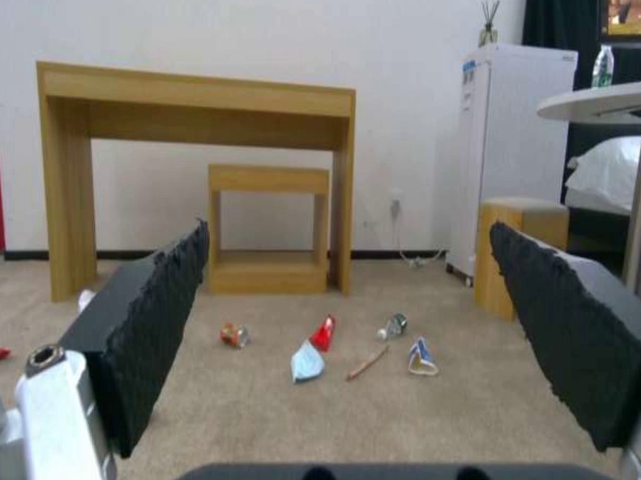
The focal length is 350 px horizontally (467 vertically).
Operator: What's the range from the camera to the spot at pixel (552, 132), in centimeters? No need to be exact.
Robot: 194
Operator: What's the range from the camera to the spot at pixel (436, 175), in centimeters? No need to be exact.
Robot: 246
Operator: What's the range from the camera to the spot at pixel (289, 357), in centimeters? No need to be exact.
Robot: 120
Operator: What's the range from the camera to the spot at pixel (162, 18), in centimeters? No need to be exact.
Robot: 204
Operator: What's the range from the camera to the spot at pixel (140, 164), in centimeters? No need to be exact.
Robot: 210
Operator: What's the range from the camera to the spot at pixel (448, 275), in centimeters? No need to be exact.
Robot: 219
